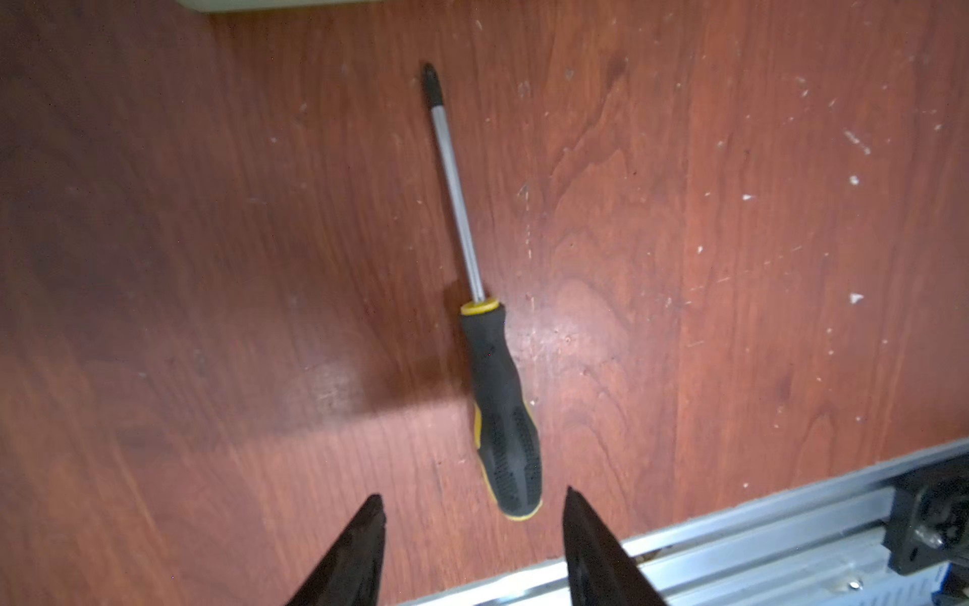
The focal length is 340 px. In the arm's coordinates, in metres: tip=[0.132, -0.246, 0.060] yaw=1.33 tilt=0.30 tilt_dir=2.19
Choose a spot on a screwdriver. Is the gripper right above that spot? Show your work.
Screwdriver: pixel (498, 409)
Spot straight below the gripper: (449, 407)
Error right in the image ≈ 0.016 m
Error up in the image ≈ 0.008 m
Image right, in the arm's axes = (cos(yaw), sin(yaw)) = (cos(1.33), sin(1.33)) = (0.238, 0.971)
Image up, in the arm's axes = (-sin(yaw), cos(yaw)) = (-0.971, 0.238)
Move = error right × image right + error up × image up = 0.016 × (0.238, 0.971) + 0.008 × (-0.971, 0.238) = (-0.004, 0.017) m
Target = tip + move = (0.132, -0.246) + (-0.004, 0.017) = (0.128, -0.229) m
Distance to move = √((-0.004)² + 0.017²) = 0.017 m
Lined up (within 0.02 m)? 0.017 < 0.02, so yes
